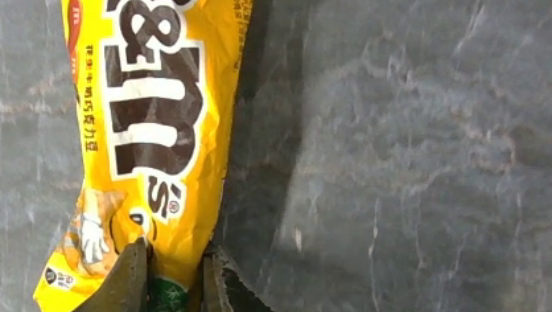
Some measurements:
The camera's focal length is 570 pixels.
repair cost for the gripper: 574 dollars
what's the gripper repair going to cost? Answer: the gripper repair costs 574 dollars.
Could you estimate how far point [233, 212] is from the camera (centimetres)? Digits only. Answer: 16.4
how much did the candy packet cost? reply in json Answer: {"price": null, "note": "can't tell from the photo"}
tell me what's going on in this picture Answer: a yellow m&m's packet lies on a dark grey, stone-like surface with lighter veins. dark gripper fingers are at the bottom edge by the packet's lower end, with a bit of green showing between them. the right side of the surface is clear.
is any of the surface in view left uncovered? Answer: yes, a lot of it
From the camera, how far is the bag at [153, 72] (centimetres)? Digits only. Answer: 13.1
